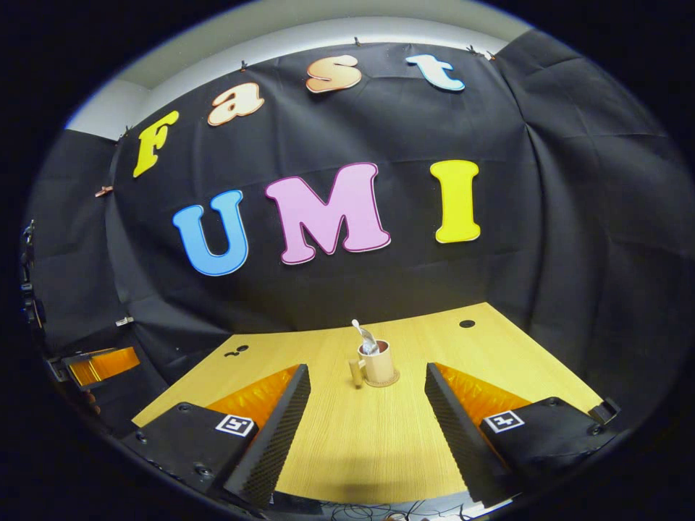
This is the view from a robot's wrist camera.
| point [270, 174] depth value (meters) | 0.699 |
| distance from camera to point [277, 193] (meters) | 0.711 |
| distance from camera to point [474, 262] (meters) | 0.735 |
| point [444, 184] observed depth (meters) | 0.678 |
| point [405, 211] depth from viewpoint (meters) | 0.713 |
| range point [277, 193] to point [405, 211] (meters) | 0.420 |
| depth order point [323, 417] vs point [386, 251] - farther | point [386, 251] |
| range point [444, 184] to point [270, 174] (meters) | 0.572 |
